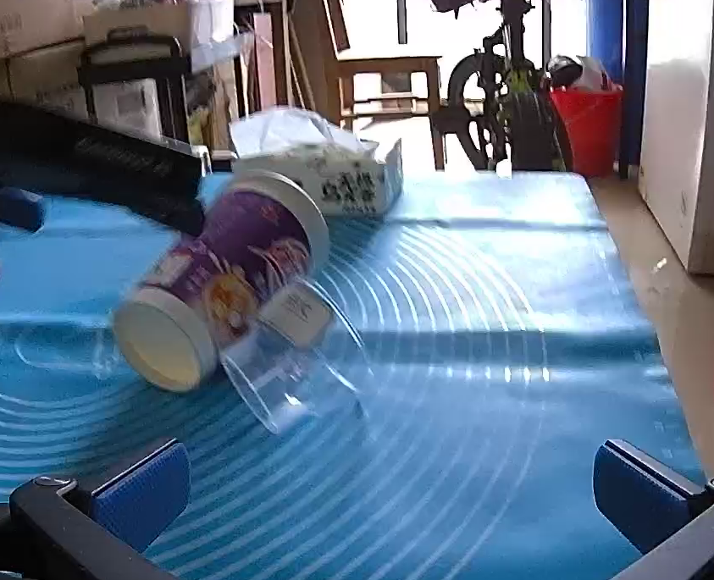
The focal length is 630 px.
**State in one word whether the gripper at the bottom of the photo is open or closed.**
Open

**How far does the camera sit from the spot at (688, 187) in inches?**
51.3 inches.

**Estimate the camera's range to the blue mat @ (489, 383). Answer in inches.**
11.5 inches.

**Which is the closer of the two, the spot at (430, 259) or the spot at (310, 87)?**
The spot at (430, 259).

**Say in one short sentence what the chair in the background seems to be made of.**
The chair seems to be made of wood.

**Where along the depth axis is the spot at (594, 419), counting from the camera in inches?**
10.3 inches.

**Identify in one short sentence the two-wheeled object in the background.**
It is a bicycle.

